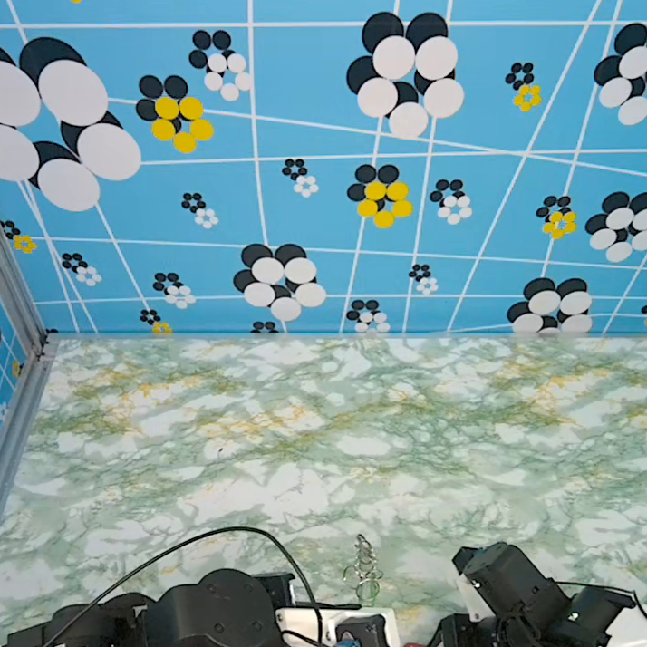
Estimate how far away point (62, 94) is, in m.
0.918
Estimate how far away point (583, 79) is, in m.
0.903
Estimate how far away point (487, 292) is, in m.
1.193
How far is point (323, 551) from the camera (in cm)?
96.5
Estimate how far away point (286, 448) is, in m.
1.073
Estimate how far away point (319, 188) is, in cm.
103.2
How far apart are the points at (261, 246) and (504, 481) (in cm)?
55.0
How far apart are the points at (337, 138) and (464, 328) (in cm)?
44.9
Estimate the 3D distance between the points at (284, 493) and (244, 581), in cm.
58.3
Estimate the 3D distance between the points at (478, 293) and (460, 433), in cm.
27.0
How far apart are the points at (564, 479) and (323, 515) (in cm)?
38.0
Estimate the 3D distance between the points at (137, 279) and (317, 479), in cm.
47.9
